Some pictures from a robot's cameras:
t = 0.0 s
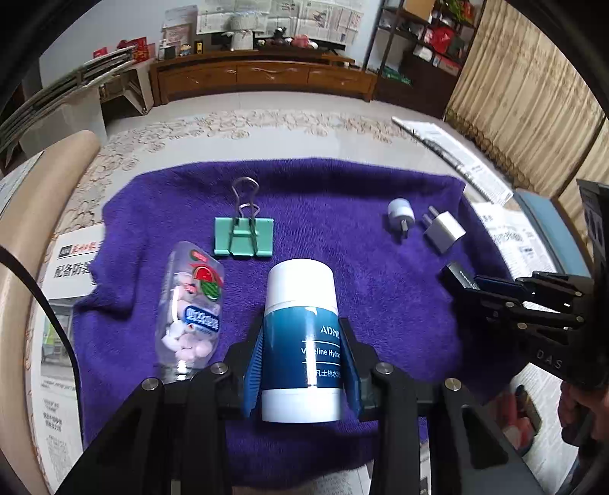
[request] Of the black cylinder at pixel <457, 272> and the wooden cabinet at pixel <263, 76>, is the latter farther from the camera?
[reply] yes
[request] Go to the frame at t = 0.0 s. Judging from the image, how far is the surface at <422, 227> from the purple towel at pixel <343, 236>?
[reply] 0.090 m
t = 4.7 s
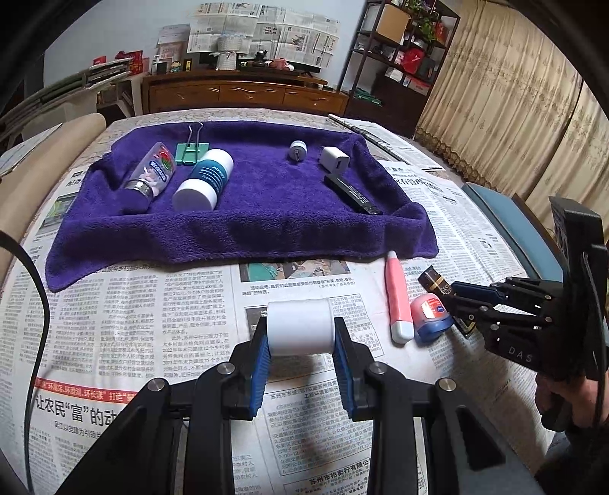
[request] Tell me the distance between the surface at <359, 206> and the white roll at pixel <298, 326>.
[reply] 0.165 m
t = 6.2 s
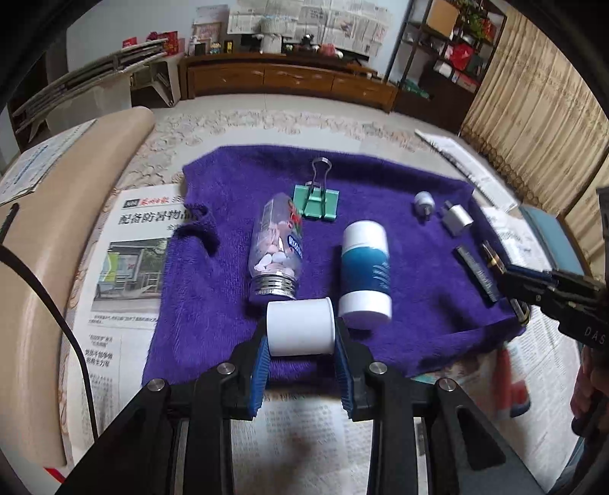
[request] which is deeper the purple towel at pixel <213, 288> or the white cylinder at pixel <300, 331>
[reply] the purple towel
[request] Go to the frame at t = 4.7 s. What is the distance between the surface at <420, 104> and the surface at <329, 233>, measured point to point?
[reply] 2.857 m
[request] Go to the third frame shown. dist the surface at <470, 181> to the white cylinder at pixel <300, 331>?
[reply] 0.460 m
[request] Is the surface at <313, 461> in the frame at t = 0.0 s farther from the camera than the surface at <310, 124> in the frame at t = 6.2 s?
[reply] no
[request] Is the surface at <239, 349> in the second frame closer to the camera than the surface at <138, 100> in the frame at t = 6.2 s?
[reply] yes
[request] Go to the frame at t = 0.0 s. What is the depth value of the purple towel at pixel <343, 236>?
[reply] 0.181 m
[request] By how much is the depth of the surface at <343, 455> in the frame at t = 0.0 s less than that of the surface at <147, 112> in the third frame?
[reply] 0.166 m
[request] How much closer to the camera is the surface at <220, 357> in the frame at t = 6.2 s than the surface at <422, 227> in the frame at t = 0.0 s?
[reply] 0.097 m
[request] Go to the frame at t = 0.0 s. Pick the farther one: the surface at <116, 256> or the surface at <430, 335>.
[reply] the surface at <430, 335>
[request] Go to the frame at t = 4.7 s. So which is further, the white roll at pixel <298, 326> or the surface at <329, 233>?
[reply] the surface at <329, 233>
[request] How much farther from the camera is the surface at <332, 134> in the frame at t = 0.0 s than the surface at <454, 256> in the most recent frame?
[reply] 0.076 m
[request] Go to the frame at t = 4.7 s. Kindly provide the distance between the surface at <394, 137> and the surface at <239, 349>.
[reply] 0.651 m
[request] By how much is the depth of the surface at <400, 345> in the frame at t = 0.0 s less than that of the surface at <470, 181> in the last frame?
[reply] 0.210 m
